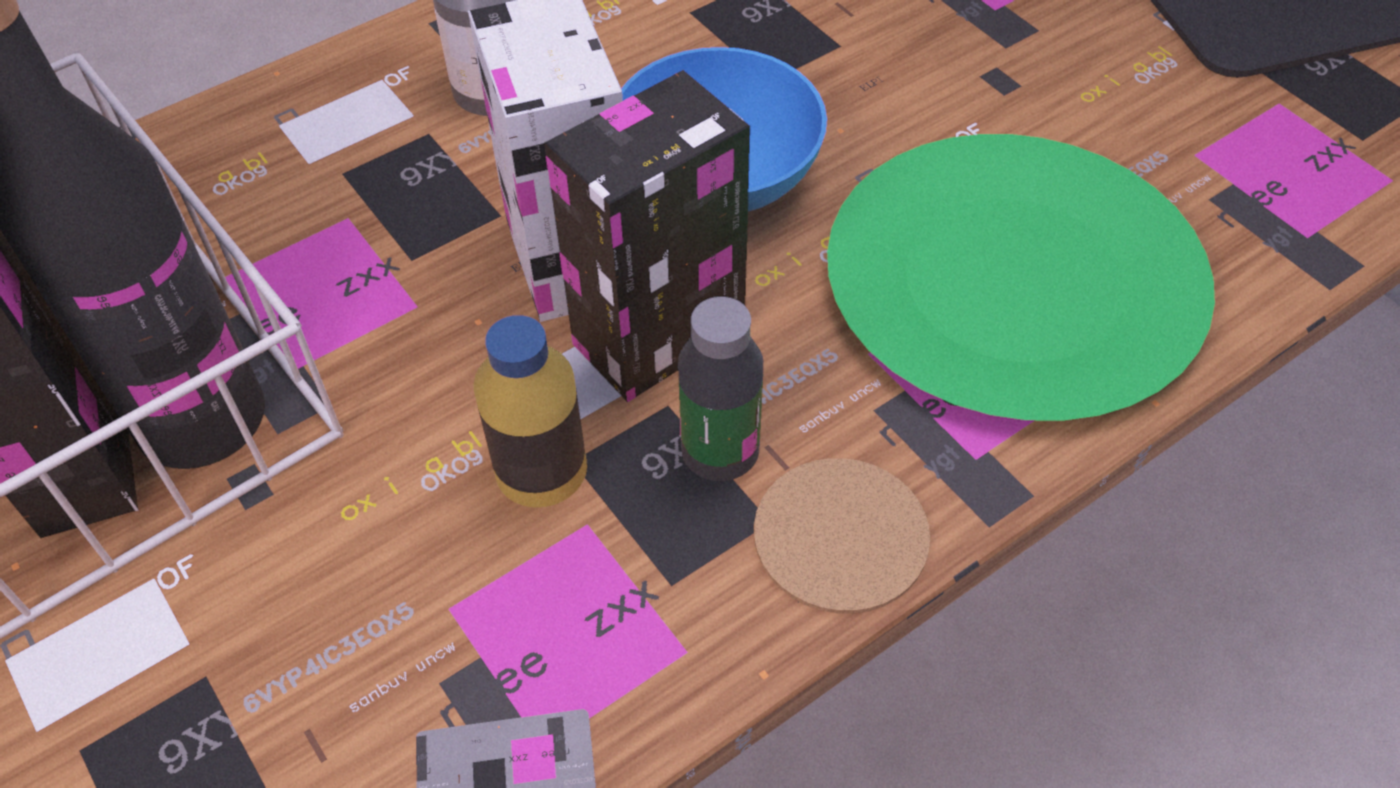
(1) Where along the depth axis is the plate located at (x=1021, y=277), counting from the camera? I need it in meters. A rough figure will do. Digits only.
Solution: 0.82
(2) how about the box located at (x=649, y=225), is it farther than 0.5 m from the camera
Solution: Yes
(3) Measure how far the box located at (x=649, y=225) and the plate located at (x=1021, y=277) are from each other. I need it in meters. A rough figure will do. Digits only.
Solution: 0.27
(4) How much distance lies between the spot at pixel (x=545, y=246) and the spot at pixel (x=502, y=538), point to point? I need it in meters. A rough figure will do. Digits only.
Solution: 0.17
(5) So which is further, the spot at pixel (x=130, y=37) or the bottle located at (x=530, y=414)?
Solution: spot at pixel (x=130, y=37)
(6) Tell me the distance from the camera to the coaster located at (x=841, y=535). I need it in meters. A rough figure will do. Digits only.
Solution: 0.71
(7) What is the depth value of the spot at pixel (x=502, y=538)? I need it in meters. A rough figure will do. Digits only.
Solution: 0.72
